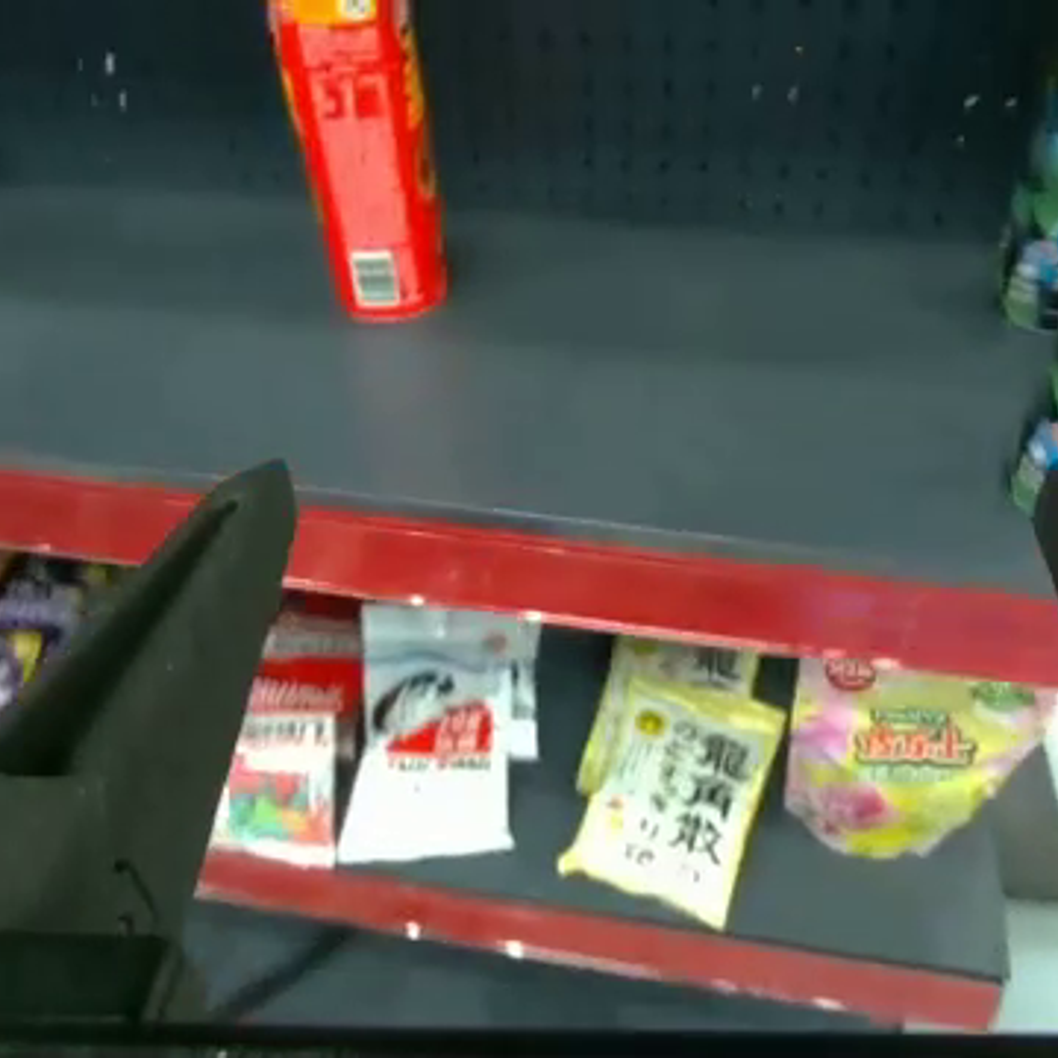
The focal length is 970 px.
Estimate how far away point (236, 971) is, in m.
1.08
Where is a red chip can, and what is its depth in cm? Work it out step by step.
Location: (330, 45)
Edges: (307, 164), (426, 143)
Span in pixels = √((426 − 307)² + (164 − 143)²) = 121 px
Real span ≈ 6.0 cm
Distance from the camera = focal length × real span ÷ span in pixels = 970 × 6.0 ÷ 121 = 48.1 cm
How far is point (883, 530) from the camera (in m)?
0.42
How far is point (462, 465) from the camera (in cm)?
45.7
